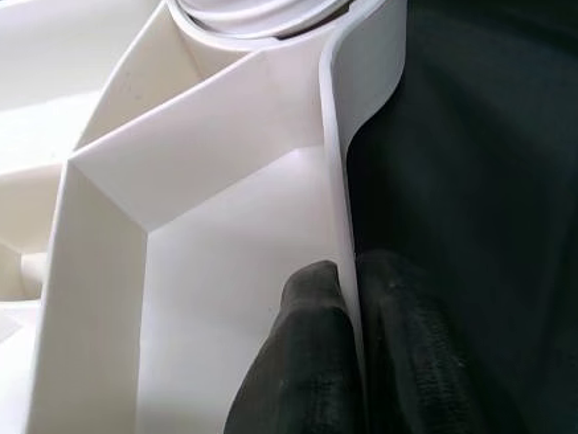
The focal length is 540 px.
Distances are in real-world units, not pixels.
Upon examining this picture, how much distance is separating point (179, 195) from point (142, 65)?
3.6 cm

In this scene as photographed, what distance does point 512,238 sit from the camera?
0.369ft

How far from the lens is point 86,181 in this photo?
13.4 cm

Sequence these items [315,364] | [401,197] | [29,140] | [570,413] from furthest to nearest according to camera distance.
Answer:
[29,140] → [401,197] → [570,413] → [315,364]

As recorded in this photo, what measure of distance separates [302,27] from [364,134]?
0.102 feet

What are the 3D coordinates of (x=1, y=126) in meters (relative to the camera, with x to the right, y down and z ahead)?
(-0.102, -0.032, 0.195)

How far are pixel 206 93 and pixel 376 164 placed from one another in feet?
0.14

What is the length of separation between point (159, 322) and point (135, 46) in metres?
0.07

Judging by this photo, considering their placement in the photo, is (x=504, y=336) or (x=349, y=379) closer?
(x=349, y=379)

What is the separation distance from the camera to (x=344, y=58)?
114mm

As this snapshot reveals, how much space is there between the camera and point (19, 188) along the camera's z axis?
0.460 ft

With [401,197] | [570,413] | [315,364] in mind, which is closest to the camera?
[315,364]

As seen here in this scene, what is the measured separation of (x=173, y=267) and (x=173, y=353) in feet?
0.08

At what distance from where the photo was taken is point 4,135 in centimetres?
19.1

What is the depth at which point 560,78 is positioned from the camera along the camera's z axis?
0.12 metres

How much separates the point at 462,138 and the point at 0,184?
0.12 metres

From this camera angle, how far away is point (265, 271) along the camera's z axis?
0.13 m

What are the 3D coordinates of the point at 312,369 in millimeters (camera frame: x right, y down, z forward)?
(3, 17, 59)

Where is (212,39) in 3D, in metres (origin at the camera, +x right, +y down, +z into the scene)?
(-0.018, -0.041, 0.126)

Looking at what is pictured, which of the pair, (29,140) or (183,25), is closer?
(183,25)

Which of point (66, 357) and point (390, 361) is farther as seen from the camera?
point (66, 357)

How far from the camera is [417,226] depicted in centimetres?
11.9

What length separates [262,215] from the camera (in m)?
0.14
